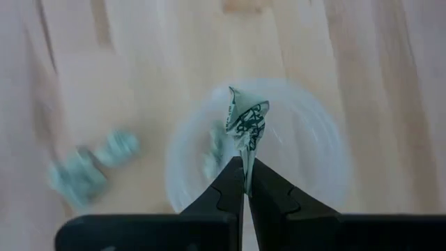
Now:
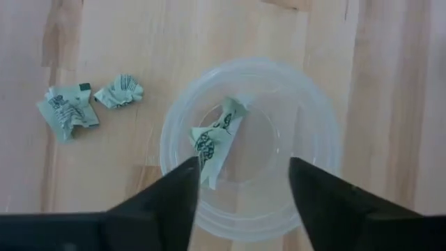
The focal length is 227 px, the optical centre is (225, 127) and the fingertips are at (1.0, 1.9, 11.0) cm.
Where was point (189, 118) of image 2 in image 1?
[189, 152]
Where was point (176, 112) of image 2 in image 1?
[176, 153]
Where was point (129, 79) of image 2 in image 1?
[121, 134]
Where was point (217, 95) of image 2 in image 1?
[208, 122]
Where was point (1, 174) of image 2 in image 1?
out of view
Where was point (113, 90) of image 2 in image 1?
[111, 149]
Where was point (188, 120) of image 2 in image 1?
[189, 154]
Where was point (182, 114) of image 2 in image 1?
[182, 153]
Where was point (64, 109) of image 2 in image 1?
[72, 181]
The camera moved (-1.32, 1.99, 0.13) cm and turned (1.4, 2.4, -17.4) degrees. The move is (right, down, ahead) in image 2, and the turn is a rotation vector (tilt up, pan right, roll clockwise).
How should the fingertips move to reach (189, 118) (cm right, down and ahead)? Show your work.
Same point in image 1: (189, 152)
Lens distortion: small
With the camera's turn undone = (189, 152) rotated by (-1.4, -2.4, 17.4) degrees = (172, 144)
Parallax in y = 144 - 118 = 26 px
Pixels from centre = 144 - 127 = 17 px
Depth = (focal length * move down - pixels from centre * move ahead) / parallax = (227 * 1.99 - 17 * 0.13) / 26 = (451.73 - 2.21) / 26 = 449.52 / 26 = 17.3 cm
Right of the camera = (x - centre x) * depth / focal length = (189 - 225) * 17.3 / 227 = -2.7 cm
Down from the camera = (y - centre y) * depth / focal length = (118 - 127) * 17.3 / 227 = -0.7 cm
Offset = (right, down, depth) - fingertips = (-2.7, -0.7, 17.3) - (1.0, 1.9, 11.0) = (-3.7, -2.6, 6.3) cm
Between the fingers? no
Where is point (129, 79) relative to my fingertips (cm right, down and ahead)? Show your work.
Same point in image 1: (121, 134)
Lens distortion: small
With the camera's turn undone = (121, 134) rotated by (-1.4, -2.4, 17.4) degrees = (111, 106)
Parallax in y = 106 - 79 = 27 px
Pixels from centre = 106 - 127 = -21 px
Depth = (focal length * move down - pixels from centre * move ahead) / parallax = (227 * 1.99 - (-21) * 0.13) / 27 = (451.73 - (-2.73)) / 27 = 454.46 / 27 = 16.8 cm
Right of the camera = (x - centre x) * depth / focal length = (129 - 225) * 16.8 / 227 = -7.1 cm
Down from the camera = (y - centre y) * depth / focal length = (79 - 127) * 16.8 / 227 = -3.6 cm
Offset = (right, down, depth) - fingertips = (-7.1, -3.6, 16.8) - (1.0, 1.9, 11.0) = (-8.1, -5.5, 5.8) cm
Between the fingers? no
